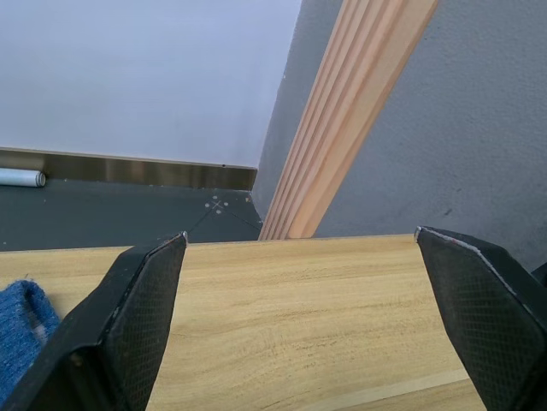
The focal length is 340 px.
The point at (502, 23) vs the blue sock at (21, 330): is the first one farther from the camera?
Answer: Yep.
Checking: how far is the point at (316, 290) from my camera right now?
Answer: 22.5 cm.
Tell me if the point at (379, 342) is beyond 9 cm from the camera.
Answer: Yep.
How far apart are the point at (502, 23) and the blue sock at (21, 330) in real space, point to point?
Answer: 61.6 cm.
